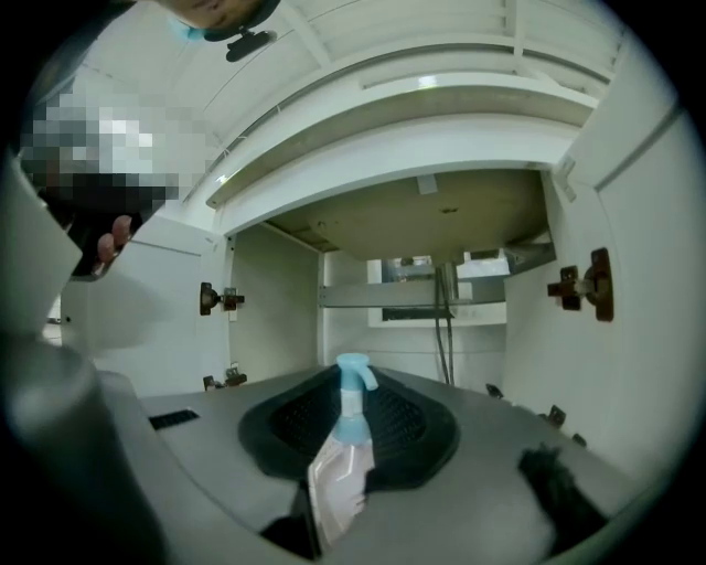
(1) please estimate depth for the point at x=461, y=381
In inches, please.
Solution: Roughly 18.7in from the viewpoint.
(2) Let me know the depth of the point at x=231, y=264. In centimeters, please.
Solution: About 32.0cm from the camera.
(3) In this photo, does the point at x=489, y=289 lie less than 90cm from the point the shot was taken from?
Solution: yes
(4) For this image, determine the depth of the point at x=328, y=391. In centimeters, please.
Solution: About 9.0cm.
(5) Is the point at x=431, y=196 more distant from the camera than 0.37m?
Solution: no
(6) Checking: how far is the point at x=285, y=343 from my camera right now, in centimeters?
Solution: The camera is 46.7cm from the point at x=285, y=343.
